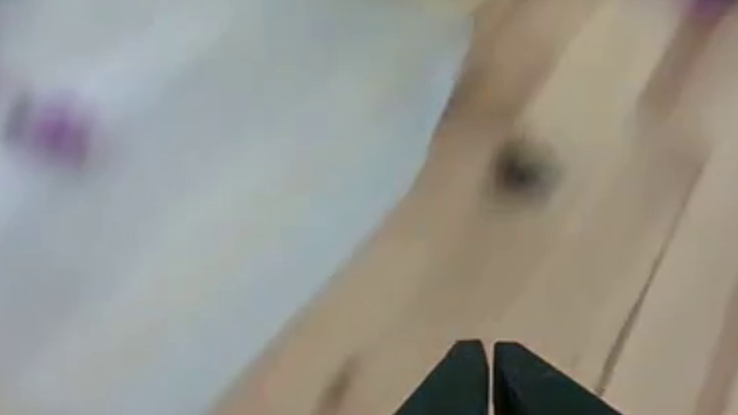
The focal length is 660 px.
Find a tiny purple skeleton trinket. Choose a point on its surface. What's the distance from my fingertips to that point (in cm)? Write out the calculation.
Where the fingertips would meet: at (491, 369), depth ≈ 11.0 cm
Tiny purple skeleton trinket: at (51, 125), depth ≈ 27.7 cm
Ahead = object depth - fingertip depth = 27.7 - 11.0 = 16.7 cm
Right of the fingertips ≈ -17.2 cm
Down from the fingertips ≈ -7.4 cm
Distance = √(ahead² + right² + down²) = √(16.7² + (-17.2)² + (-7.4)²) = 25.1 cm
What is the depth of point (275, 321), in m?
0.24
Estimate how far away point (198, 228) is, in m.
0.26
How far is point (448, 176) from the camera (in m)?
0.29
